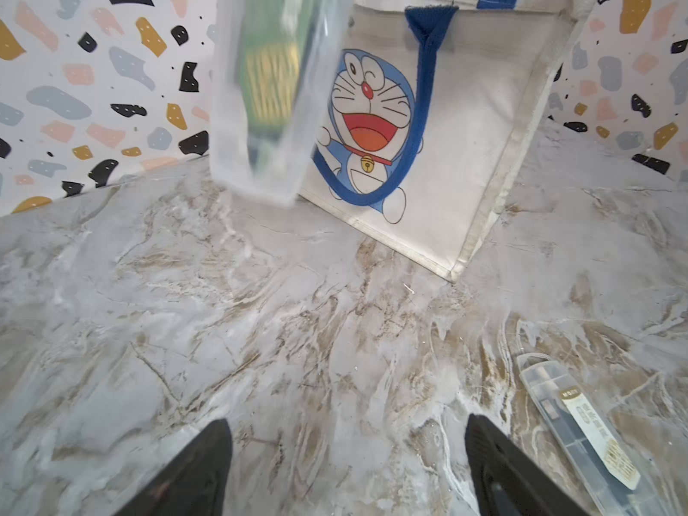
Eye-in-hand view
So how far away from us is the white cartoon-print canvas bag at (458,134) in this picture in centimetres? about 25.0 cm
how far away is the table at (210,312) from the camera in this shot
(in centimetres) about 32.6 cm
What is the depth separation between the spot at (674,318) and the spot at (136,75), the farther of the two in centimetres? about 12.1 cm
distance from camera to the blue webbing strap at (425,89) in centimetres? about 22.6 cm
Is the spot at (428,261) nearer than 74 cm to the camera or not? Yes or no? yes
camera to the spot at (119,416) distance pls
(in centimetres) about 26.4 cm
Let me know the depth of the spot at (207,166). (in centimetres) about 49.3 cm
From the viewpoint of this shot, is the spot at (184,419) under 10 cm away? Yes or no? no
